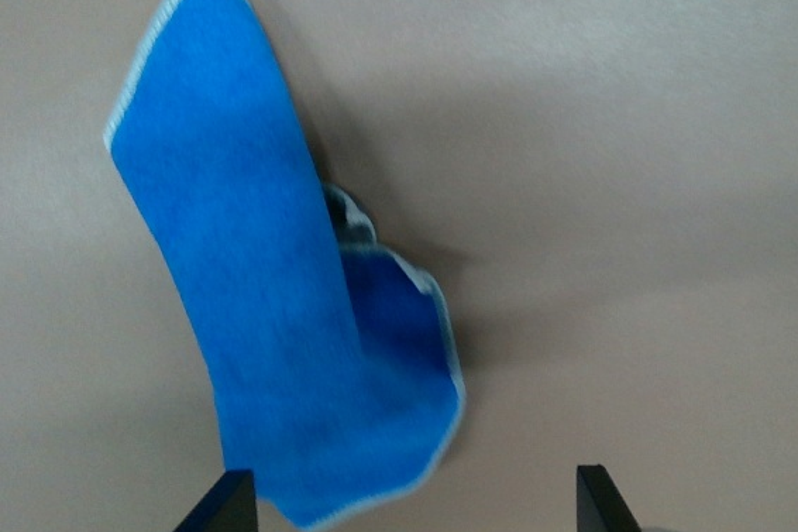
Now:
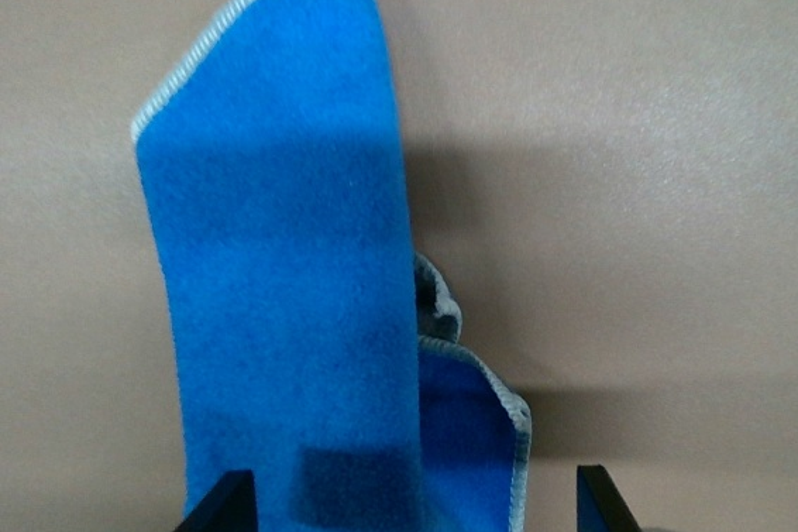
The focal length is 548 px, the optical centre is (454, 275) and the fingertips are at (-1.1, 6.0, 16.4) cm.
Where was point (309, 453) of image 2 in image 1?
[279, 333]
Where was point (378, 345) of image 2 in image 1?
[306, 251]
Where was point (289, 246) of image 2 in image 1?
[234, 199]
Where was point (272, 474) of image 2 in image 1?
[260, 356]
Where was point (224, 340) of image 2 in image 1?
[209, 276]
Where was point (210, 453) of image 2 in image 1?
[221, 357]
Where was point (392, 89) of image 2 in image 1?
[276, 70]
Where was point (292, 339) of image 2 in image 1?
[251, 261]
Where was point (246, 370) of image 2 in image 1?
[227, 292]
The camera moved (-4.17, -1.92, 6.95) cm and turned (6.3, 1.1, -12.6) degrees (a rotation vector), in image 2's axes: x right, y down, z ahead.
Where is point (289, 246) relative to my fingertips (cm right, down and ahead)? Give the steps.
Same point in image 1: (234, 199)
Lens distortion: small
Without the rotation = (234, 199) rotated by (-6.3, -1.1, 12.6) degrees = (240, 212)
Parallax in x = 240 - 289 = -49 px
Pixels from centre = 240 - 454 = -214 px
Depth = (focal length * move right - pixels from centre * move ahead) / parallax = (548 * (-4.17) - (-214) * 6.95) / (-49) = (-2285.16 - (-1487.3)) / (-49) = -797.86 / (-49) = 16.3 cm
Right of the camera = (x - centre x) * depth / focal length = (289 - 454) * 16.3 / 548 = -4.9 cm
Down from the camera = (y - centre y) * depth / focal length = (246 - 275) * 16.3 / 548 = -0.9 cm
Offset = (right, down, depth) - fingertips = (-4.9, -0.9, 16.3) - (-1.1, 6.0, 16.4) = (-3.8, -6.9, -0.1) cm
Between the fingers? no
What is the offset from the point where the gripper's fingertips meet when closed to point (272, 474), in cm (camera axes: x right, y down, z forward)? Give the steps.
Same point in image 1: (260, 356)
Lens distortion: small
Without the rotation = (260, 356) rotated by (-6.3, -1.1, 12.6) degrees = (224, 372)
Parallax in y = 372 - 474 = -102 px
Pixels from centre = 372 - 275 = 97 px
Depth = (focal length * move down - pixels from centre * move ahead) / parallax = (548 * (-1.92) - 97 * 6.95) / (-102) = (-1052.16 - 674.15) / (-102) = -1726.31 / (-102) = 16.9 cm
Right of the camera = (x - centre x) * depth / focal length = (272 - 454) * 16.9 / 548 = -5.6 cm
Down from the camera = (y - centre y) * depth / focal length = (474 - 275) * 16.9 / 548 = 6.1 cm
Offset = (right, down, depth) - fingertips = (-5.6, 6.1, 16.9) - (-1.1, 6.0, 16.4) = (-4.5, 0.1, 0.5) cm
Between the fingers? maybe
